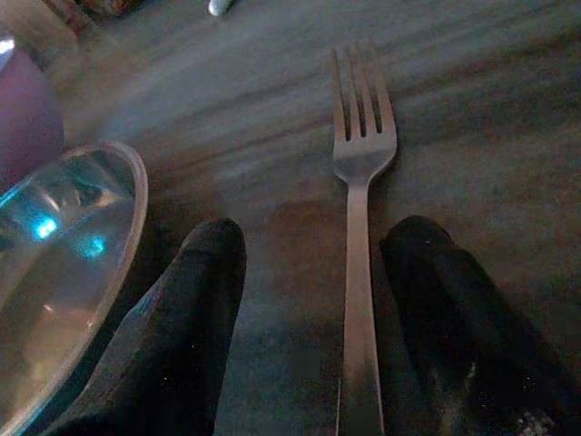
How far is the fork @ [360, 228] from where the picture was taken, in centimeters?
11.6
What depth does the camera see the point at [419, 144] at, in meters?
0.131
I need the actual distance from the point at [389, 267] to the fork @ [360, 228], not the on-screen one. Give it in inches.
0.9
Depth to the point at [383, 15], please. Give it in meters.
0.191
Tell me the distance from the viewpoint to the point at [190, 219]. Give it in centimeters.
16.7
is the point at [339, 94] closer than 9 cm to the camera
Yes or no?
No
